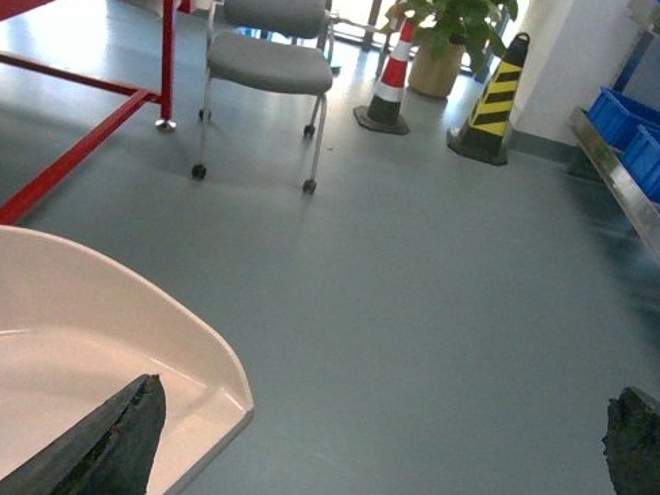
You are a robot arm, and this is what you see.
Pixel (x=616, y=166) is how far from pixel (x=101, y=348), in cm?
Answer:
~262.8 cm
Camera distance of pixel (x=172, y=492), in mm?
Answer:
~227 mm
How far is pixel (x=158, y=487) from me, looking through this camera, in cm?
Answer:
~30.2 cm
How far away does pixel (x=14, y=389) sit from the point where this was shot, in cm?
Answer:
~25.3 cm
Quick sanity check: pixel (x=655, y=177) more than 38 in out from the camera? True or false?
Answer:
true
